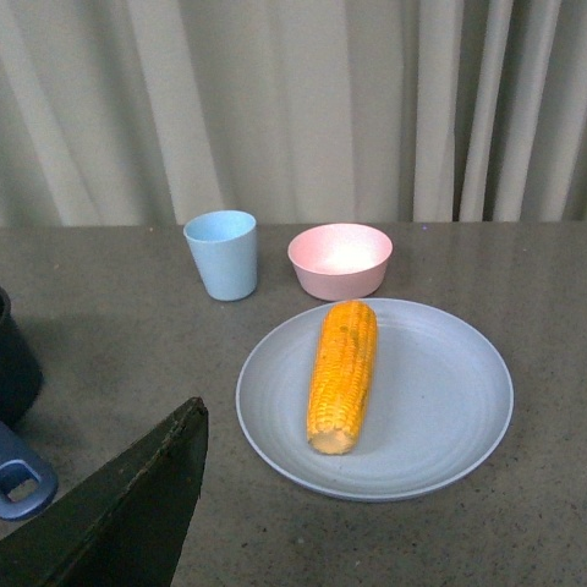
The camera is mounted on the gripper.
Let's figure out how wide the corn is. Around 0.05 metres across.
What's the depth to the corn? I'd say 0.37 metres.
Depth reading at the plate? Looks like 0.42 metres.
